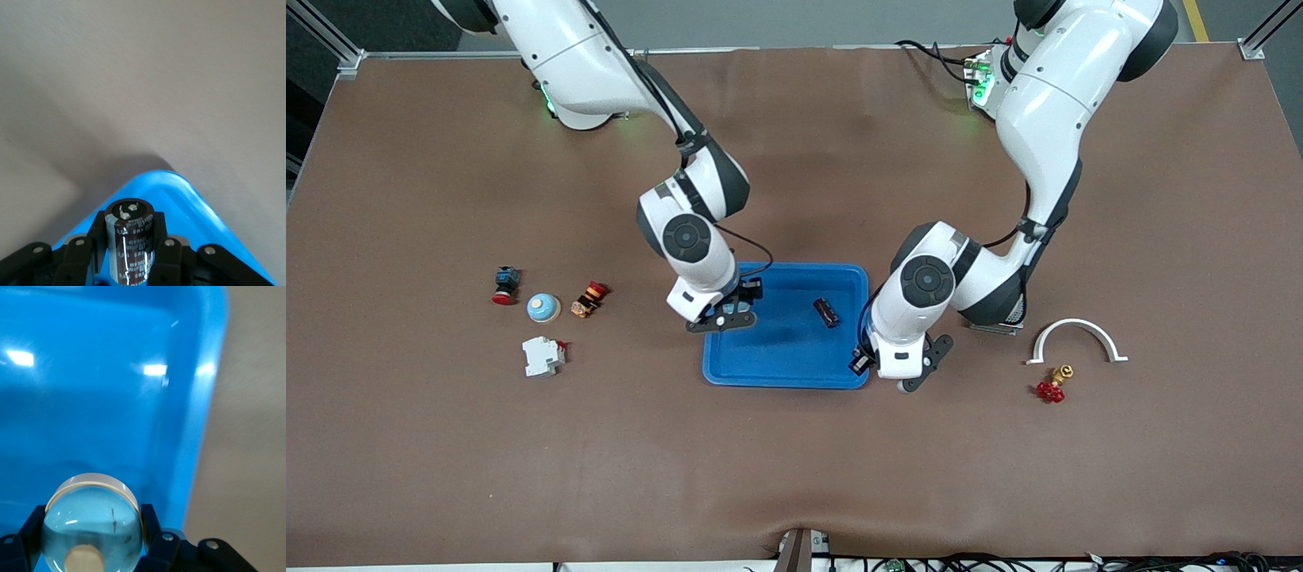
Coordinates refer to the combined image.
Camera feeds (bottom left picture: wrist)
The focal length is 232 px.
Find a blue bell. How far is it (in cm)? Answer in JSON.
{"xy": [93, 528], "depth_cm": 11.9}
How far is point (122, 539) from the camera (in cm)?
12.0
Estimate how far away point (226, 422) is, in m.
0.18
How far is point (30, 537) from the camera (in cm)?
12.0
